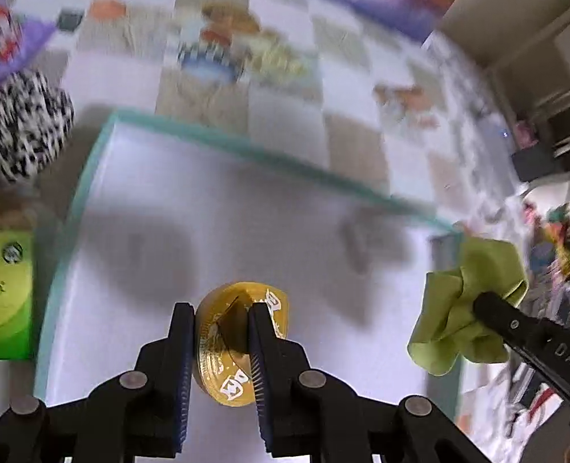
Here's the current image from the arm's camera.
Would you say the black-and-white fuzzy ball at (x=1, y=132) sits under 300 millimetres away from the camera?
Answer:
yes
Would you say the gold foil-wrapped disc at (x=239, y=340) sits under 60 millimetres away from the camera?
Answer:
no
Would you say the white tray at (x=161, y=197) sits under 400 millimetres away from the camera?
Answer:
yes
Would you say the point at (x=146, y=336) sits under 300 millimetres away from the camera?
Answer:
yes
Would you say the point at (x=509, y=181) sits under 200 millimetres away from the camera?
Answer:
no
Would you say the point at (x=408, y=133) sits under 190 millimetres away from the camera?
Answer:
no
